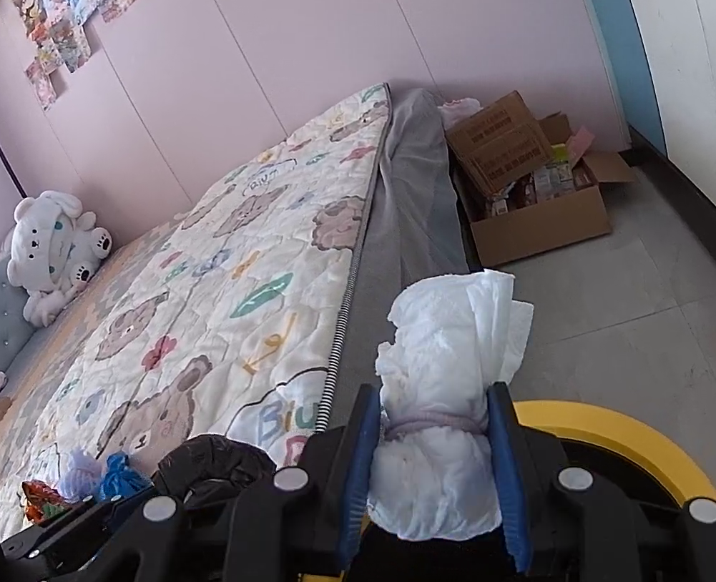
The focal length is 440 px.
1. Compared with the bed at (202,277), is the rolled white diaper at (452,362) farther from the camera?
nope
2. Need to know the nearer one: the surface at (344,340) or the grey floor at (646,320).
the surface at (344,340)
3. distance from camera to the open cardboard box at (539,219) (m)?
about 1.248 meters
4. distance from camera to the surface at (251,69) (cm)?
about 150.1 centimeters
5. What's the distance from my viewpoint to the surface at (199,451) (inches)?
about 8.2 inches
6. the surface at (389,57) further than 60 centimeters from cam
yep
